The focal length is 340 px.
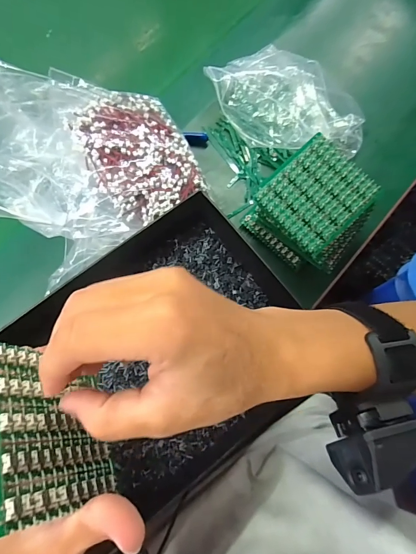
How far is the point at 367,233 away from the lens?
1.198 feet

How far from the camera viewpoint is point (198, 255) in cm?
33.3

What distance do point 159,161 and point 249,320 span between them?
0.697 ft

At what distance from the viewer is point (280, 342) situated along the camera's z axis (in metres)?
0.175

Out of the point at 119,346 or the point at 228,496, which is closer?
the point at 119,346

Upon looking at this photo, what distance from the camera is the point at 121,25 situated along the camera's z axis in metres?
0.615

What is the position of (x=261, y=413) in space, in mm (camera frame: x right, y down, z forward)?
(111, 284, 708)

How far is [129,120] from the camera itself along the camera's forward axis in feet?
1.071

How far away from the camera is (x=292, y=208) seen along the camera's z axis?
0.312 metres

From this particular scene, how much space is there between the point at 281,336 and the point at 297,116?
1.013 ft

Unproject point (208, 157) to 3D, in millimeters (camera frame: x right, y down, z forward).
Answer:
(0, -142, 405)

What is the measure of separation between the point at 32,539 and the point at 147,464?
0.129 m

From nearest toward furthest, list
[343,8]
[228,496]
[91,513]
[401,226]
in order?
[91,513] → [228,496] → [343,8] → [401,226]

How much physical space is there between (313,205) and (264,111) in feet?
0.520

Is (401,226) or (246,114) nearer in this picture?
(246,114)

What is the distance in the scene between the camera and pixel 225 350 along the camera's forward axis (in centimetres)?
15.1

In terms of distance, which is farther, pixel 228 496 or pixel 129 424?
pixel 228 496

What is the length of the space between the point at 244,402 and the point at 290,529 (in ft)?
0.956

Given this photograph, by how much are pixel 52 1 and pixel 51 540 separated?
728 mm

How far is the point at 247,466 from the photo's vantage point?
0.438 m

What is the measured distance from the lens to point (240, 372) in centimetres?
15.7

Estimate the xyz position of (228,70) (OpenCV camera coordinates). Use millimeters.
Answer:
(24, -238, 391)

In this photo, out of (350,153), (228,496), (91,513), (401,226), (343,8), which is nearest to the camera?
(91,513)
